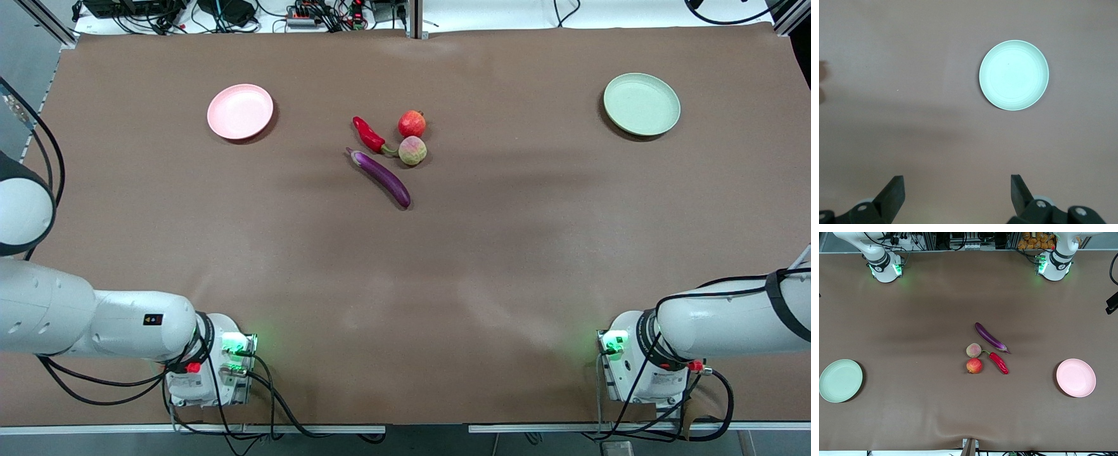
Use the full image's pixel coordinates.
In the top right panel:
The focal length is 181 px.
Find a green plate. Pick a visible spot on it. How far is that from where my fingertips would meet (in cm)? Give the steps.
Where the fingertips would meet: at (957, 178), depth ≈ 16.4 cm
Green plate: at (1014, 74), depth ≈ 59.8 cm
Forward = object depth − fingertip depth = 59.8 − 16.4 = 43.4 cm
Right of the fingertips ≈ 15.8 cm
Down from the fingertips ≈ -18.5 cm
Straight-line distance = √(forward² + right² + down²) = √(43.4² + 15.8² + (-18.5)²) = 49.8 cm
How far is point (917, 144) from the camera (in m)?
0.64
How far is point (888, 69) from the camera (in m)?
0.61
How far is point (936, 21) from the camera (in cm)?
58.3
